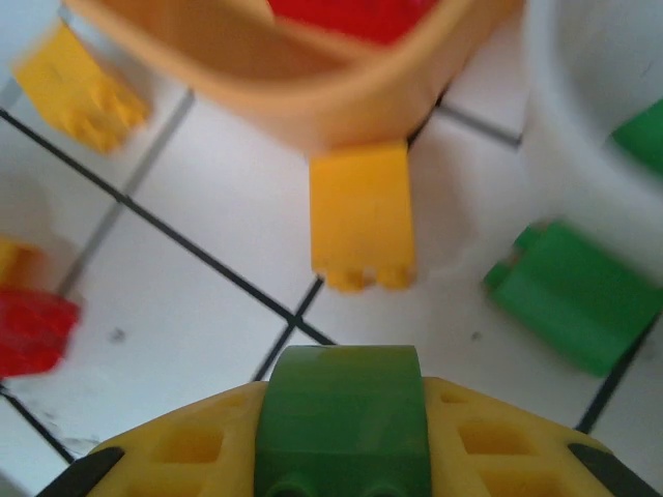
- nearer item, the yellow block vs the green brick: The green brick.
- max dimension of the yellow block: 4.7 cm.
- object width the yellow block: 3.1 cm.
